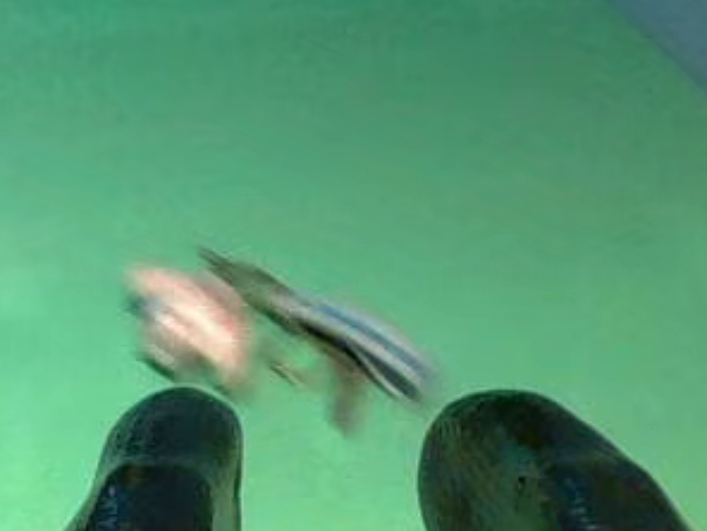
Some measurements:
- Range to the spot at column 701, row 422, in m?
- Approximately 0.342 m.
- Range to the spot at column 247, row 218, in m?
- Approximately 0.385 m.
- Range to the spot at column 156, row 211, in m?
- Approximately 0.379 m.
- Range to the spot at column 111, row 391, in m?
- Approximately 0.307 m.
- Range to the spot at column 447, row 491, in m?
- Approximately 0.099 m.
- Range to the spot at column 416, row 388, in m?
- Approximately 0.329 m.
